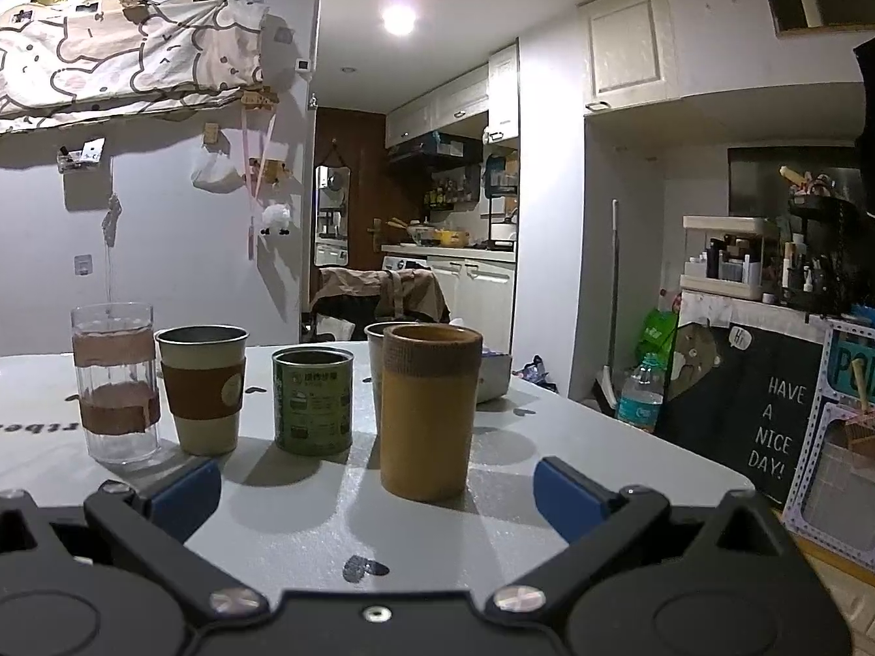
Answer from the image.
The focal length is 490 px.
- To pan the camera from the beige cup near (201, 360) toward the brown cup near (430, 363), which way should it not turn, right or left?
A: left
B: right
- A
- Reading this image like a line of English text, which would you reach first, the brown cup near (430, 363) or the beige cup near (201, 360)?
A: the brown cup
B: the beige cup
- B
